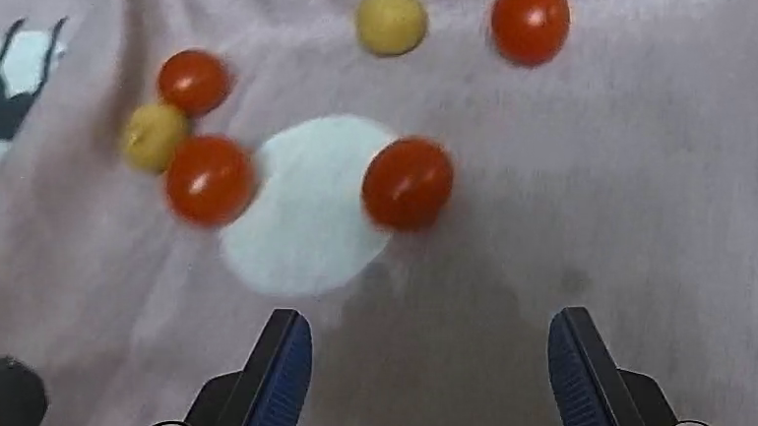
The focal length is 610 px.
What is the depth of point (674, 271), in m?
0.152
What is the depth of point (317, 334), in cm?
17.0
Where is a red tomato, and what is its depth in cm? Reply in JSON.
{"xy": [408, 181], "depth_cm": 17.4}
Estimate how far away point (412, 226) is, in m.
0.178
